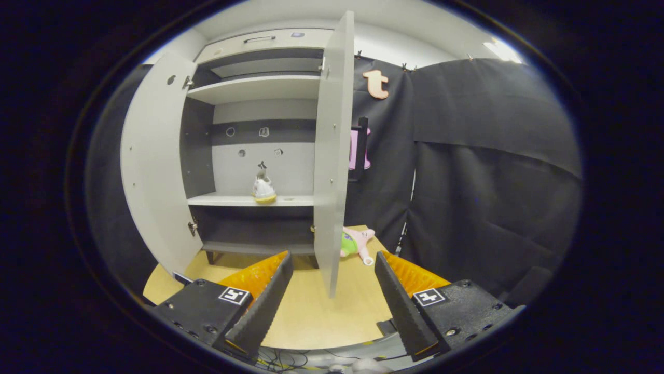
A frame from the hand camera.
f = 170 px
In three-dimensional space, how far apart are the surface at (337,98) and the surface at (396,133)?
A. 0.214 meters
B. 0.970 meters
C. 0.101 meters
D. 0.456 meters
B.
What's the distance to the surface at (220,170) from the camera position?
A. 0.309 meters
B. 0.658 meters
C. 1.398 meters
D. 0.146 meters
B.
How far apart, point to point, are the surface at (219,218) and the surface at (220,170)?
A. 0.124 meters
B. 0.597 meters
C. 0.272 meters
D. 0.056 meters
C.
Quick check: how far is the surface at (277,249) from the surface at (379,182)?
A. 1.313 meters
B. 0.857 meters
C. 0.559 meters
B.
